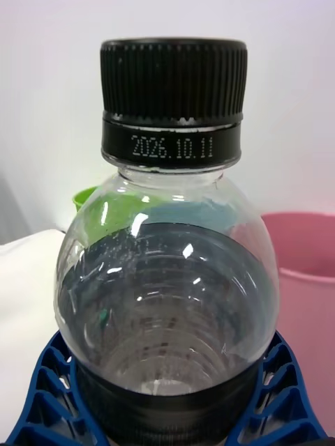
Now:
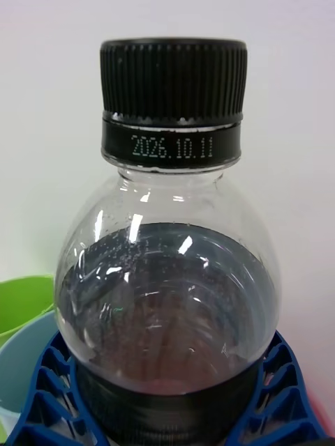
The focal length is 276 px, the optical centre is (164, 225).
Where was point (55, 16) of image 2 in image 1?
out of view
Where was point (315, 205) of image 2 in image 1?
out of view
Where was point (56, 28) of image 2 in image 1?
out of view
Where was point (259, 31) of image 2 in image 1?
out of view
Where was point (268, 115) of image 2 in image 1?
out of view
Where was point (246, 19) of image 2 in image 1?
out of view
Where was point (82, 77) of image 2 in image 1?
[221, 1]
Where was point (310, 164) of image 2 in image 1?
out of view
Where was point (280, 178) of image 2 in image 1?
out of view
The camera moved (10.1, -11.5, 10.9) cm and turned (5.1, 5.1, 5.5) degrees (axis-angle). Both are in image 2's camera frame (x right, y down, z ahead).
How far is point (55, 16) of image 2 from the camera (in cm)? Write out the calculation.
Same point in image 1: out of view, so can't triangulate
Estimated depth ≈ 27.9 cm
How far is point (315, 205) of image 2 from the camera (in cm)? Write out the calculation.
Same point in image 1: out of view, so can't triangulate
Estimated depth ≈ 25.0 cm
